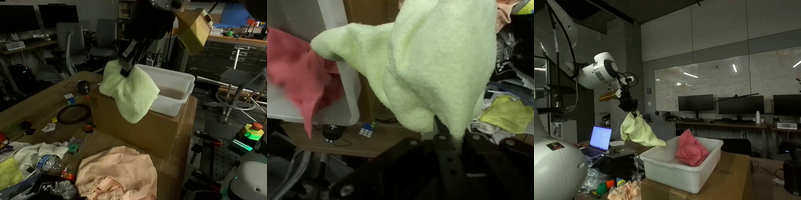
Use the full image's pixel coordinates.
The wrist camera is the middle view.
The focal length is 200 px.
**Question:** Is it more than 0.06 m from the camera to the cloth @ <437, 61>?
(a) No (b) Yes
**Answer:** b

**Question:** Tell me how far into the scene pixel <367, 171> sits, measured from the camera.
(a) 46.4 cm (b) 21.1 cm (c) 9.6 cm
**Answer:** c

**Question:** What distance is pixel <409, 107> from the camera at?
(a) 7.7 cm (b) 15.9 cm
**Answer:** b

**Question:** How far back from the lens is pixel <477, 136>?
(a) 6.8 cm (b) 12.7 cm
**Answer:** b

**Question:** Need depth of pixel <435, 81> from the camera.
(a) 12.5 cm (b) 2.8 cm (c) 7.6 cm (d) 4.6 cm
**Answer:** a

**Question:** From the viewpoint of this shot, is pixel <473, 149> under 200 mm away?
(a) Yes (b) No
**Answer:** a

